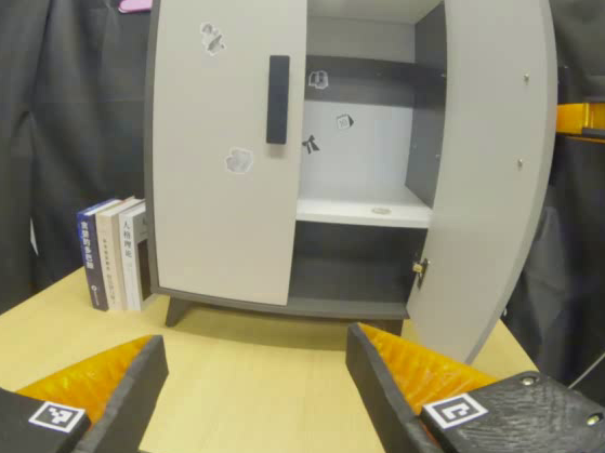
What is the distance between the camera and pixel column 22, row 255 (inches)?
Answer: 35.7 in
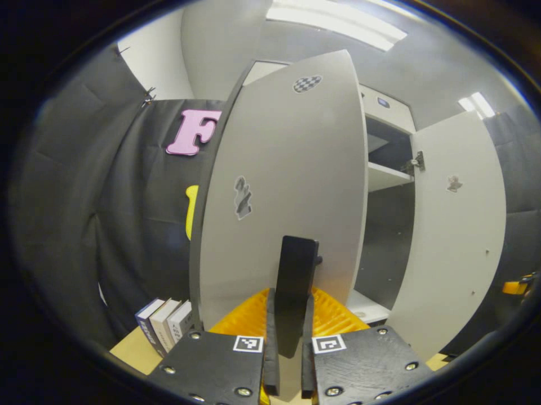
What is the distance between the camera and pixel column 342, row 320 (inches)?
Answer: 3.0 in
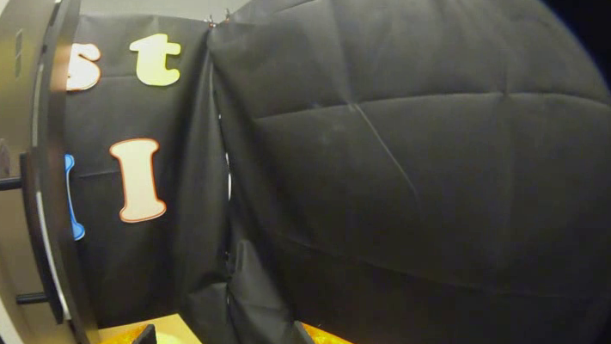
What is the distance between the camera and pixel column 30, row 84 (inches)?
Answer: 7.5 in
